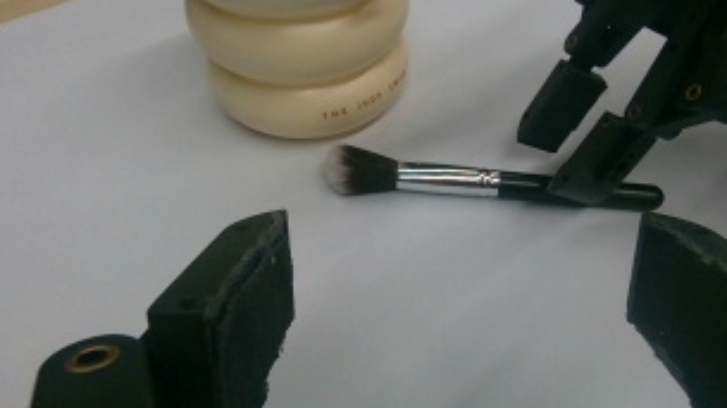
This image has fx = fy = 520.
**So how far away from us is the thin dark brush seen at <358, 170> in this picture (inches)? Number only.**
9.1

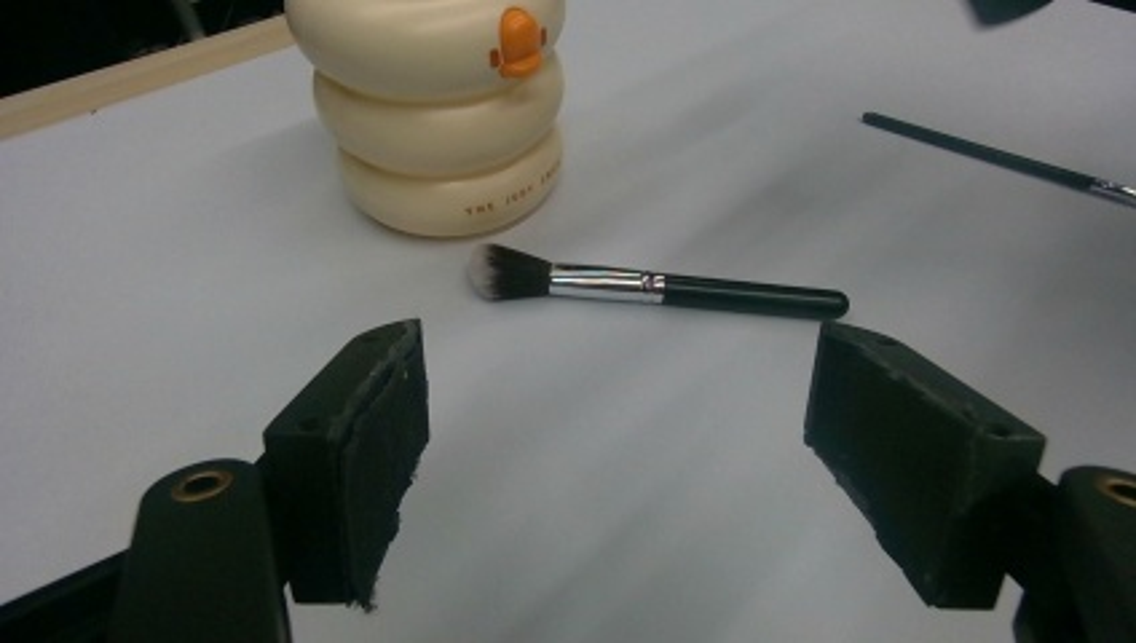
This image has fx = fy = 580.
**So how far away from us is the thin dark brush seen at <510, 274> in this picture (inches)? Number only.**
9.1

